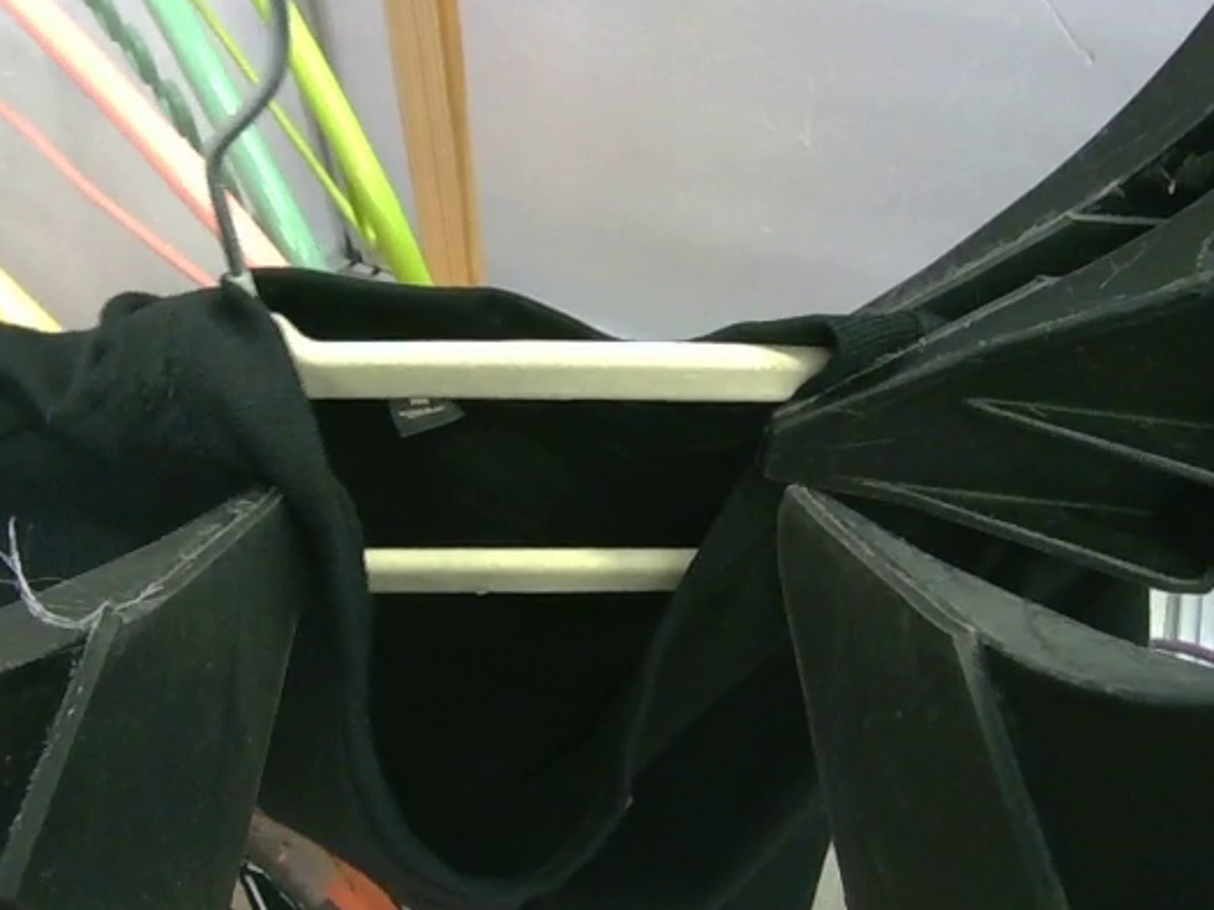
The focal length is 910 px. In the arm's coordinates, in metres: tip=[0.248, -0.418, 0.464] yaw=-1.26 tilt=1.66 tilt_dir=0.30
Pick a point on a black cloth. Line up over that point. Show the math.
Black cloth: pixel (527, 737)
Going straight down, the gripper lands at: (564, 720)
Gap right in the picture ≈ -0.009 m
Gap up in the picture ≈ -0.001 m
Picture right, in the arm's axes = (cos(yaw), sin(yaw)) = (cos(-1.26), sin(-1.26)) = (0.306, -0.952)
Picture up, in the arm's axes = (-sin(yaw), cos(yaw)) = (0.952, 0.306)
Move = gap right · picture right + gap up · picture up = -0.009 · (0.306, -0.952) + (-0.001) · (0.952, 0.306) = (-0.004, 0.008) m
Goal = tip + move = (0.248, -0.418) + (-0.004, 0.008) = (0.244, -0.410) m
Length of the move = √((-0.004)² + 0.008²) = 0.009 m
Already lined up (within 0.02 m)? 0.009 < 0.02, so yes
